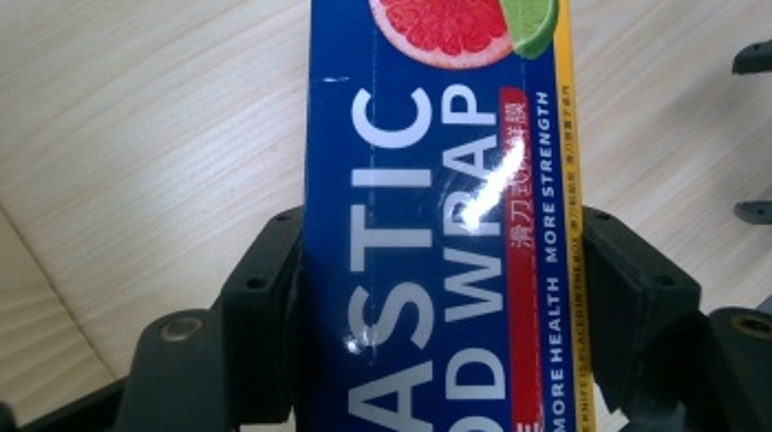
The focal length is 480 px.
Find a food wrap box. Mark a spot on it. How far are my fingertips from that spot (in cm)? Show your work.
Where the fingertips would meet: at (433, 241), depth ~ 11.4 cm
Food wrap box: at (446, 382), depth ~ 8.3 cm
Ahead = object depth - fingertip depth = 8.3 - 11.4 = -3.1 cm
Right of the fingertips ~ 0.0 cm
Down from the fingertips ~ 2.3 cm
Total distance = sqrt(ahead**2 + right**2 + down**2) = sqrt((-3.1)**2 + 0.0**2 + 2.3**2) = 3.9 cm
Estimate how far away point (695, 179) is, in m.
0.340
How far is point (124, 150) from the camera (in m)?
0.266
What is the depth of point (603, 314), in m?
0.082
